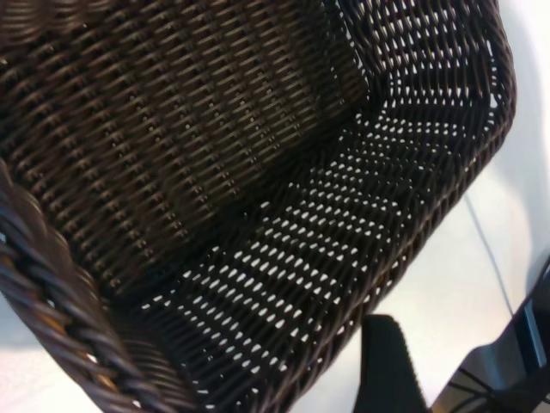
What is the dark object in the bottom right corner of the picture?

It looks like part of the robot's gripper.

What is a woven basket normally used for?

Holding or carrying things

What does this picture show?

A close view from above of an empty dark brown woven basket on a white surface, with dark gripper parts at the lower right.

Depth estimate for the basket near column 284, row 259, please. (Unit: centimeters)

Roughly 17 centimeters

